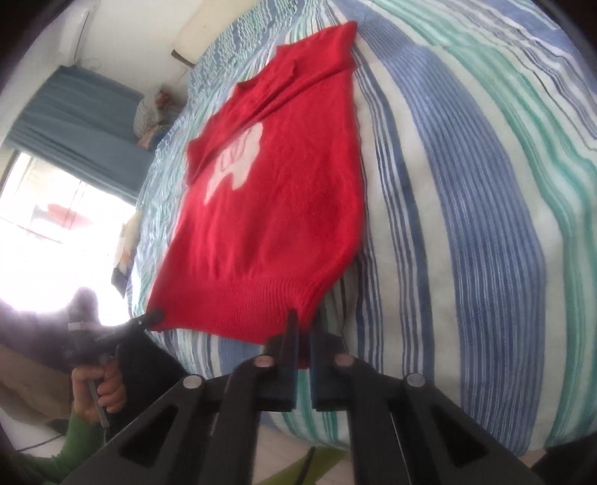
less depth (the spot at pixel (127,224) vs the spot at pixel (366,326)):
spot at pixel (366,326)
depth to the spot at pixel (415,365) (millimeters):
99
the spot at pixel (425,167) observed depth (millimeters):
115
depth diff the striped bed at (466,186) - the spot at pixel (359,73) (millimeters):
-73
